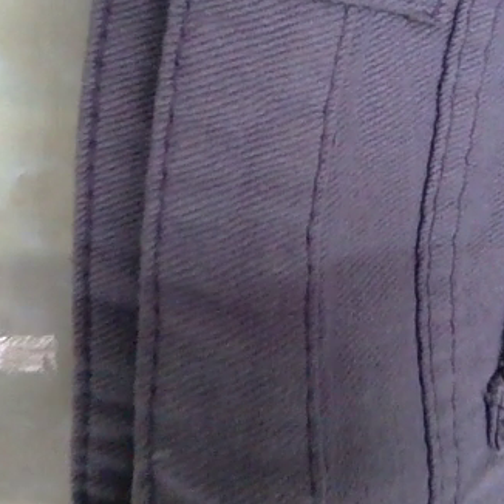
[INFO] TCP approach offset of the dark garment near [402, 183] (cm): 5
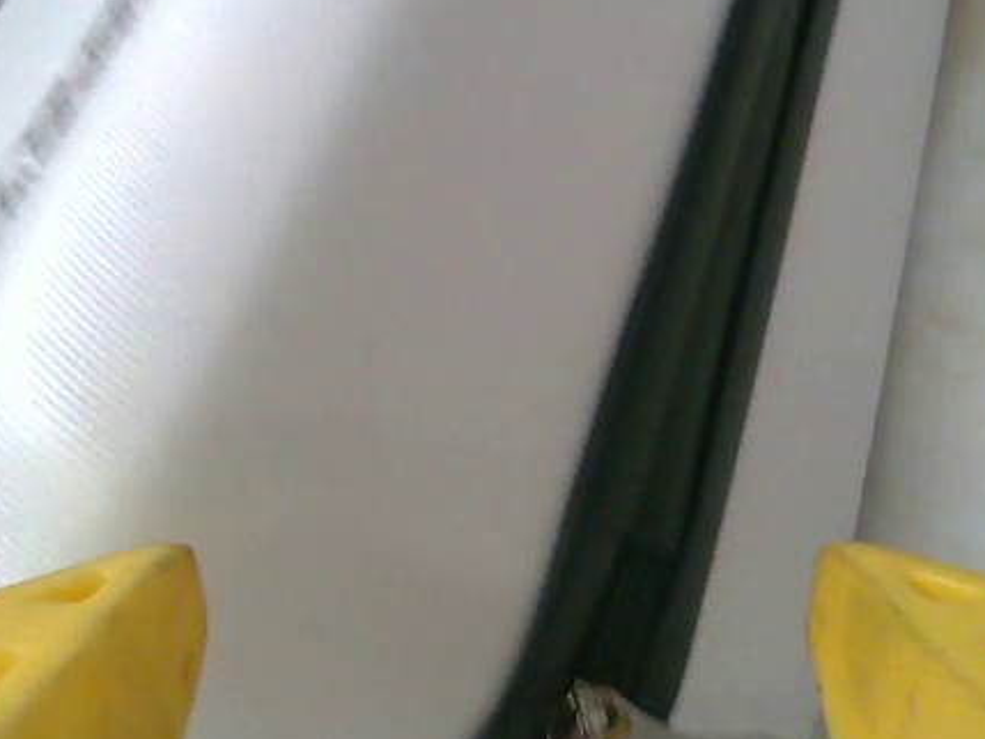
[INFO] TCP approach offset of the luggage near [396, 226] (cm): 5
